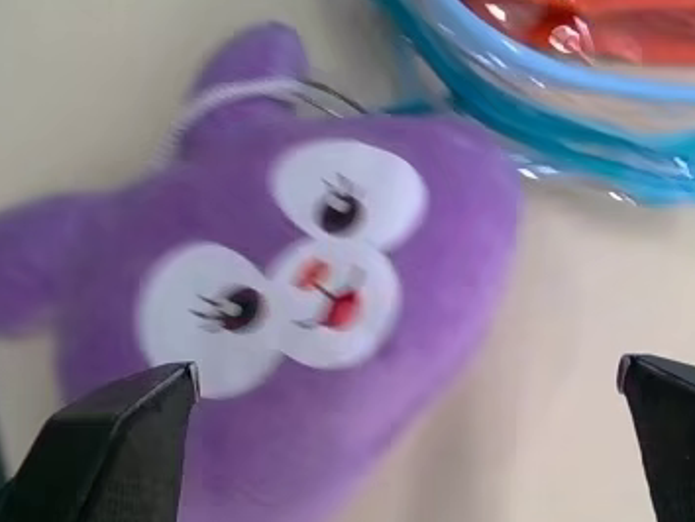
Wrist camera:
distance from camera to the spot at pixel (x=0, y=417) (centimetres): 16.0
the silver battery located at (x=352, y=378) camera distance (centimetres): no silver battery visible
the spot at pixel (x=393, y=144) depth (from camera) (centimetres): 14.3
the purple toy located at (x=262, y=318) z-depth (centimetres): 13.0
